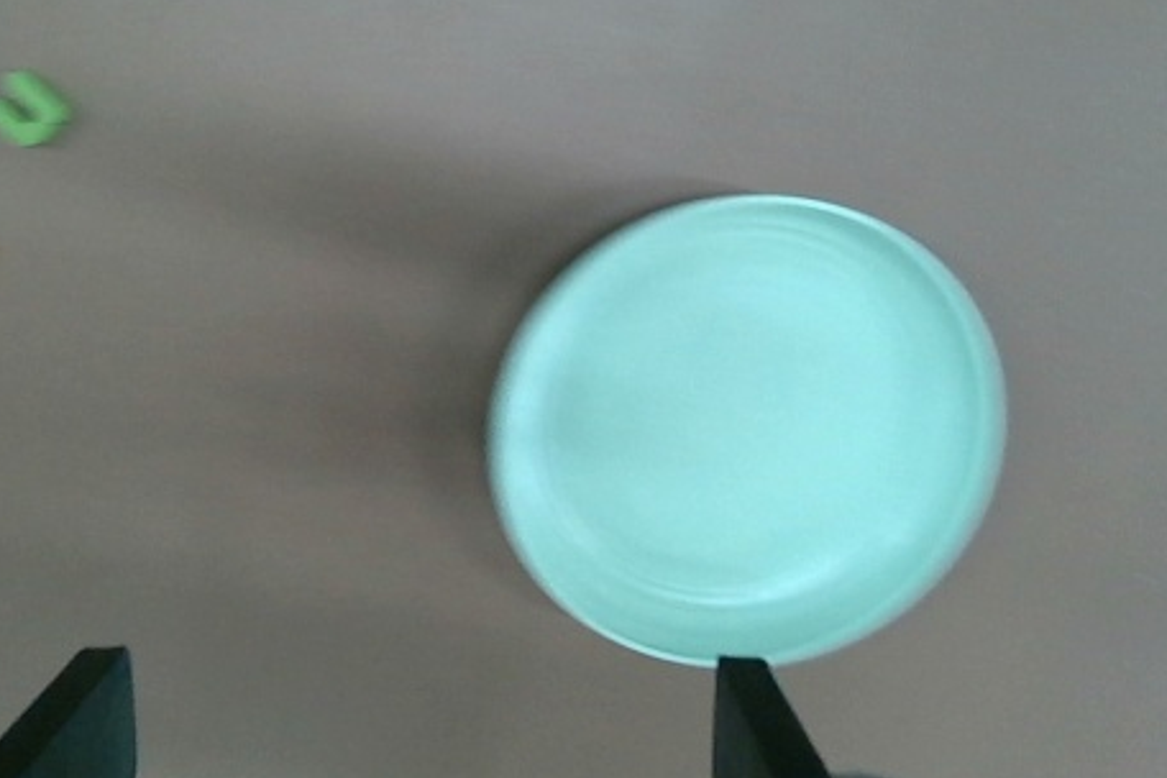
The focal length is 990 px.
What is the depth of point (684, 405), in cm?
40.6
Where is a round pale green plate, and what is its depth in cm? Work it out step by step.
Location: (743, 433)
Endpoints: (490, 428), (1004, 428)
Size in pixels = 1004 - 490 = 514 px
True size ~ 20.1 cm
Distance from the camera = focal length * true size / size in pixels = 990 * 20.1 / 514 = 38.7 cm
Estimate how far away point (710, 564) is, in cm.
42.0
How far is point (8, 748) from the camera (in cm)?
11.7
